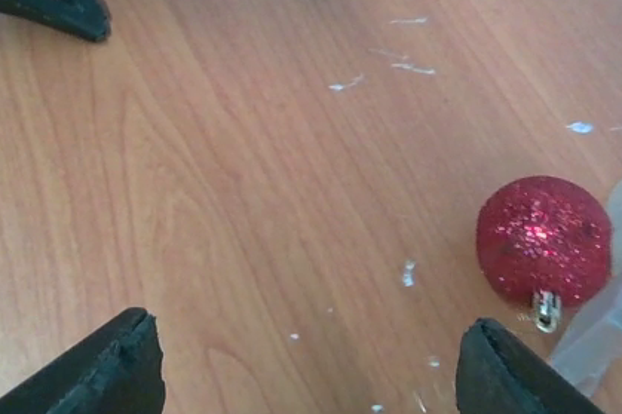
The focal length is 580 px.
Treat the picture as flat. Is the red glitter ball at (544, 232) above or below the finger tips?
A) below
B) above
B
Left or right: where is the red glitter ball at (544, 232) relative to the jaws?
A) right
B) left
A
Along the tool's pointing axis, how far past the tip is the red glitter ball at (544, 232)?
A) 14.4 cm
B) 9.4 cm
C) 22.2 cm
B
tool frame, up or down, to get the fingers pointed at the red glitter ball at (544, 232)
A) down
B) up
A
